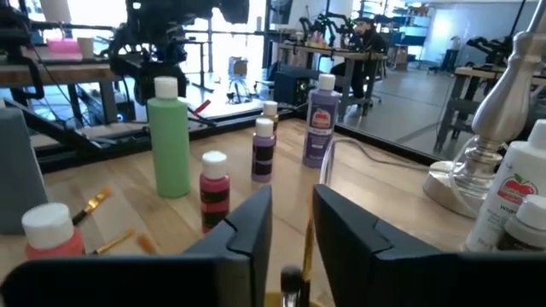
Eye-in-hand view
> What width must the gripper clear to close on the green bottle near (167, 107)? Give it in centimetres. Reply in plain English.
The green bottle near (167, 107) is approximately 4.6 cm in width.
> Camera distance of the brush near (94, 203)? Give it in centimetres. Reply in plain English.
The camera is separated from the brush near (94, 203) by 36.2 cm.
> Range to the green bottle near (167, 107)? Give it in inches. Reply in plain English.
The green bottle near (167, 107) has a depth from the camera of 13.5 in.
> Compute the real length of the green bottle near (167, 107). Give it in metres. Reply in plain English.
The maximum extent of the green bottle near (167, 107) is roughly 0.165 m.
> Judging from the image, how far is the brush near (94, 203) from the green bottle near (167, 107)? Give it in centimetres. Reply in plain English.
Straight-line distance, the brush near (94, 203) to the green bottle near (167, 107): 16.2 cm.
